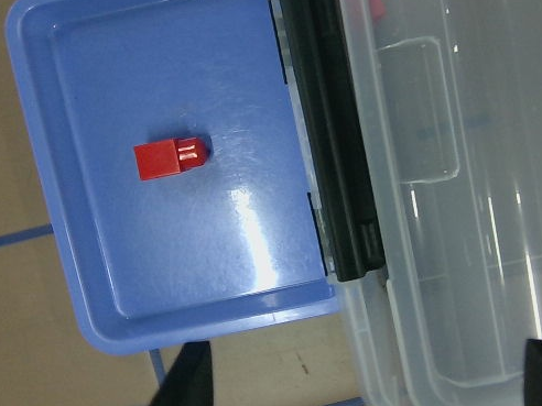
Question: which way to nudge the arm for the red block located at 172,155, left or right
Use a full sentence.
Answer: The red block located at 172,155 lies to the gripper's left.

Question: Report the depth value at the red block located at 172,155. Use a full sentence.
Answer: Along the camera's viewing axis, the red block located at 172,155 is 17.5 inches out.

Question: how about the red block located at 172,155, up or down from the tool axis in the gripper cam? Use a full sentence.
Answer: Per the wrist feed, pointing the jaws at the red block located at 172,155 needs a move up.

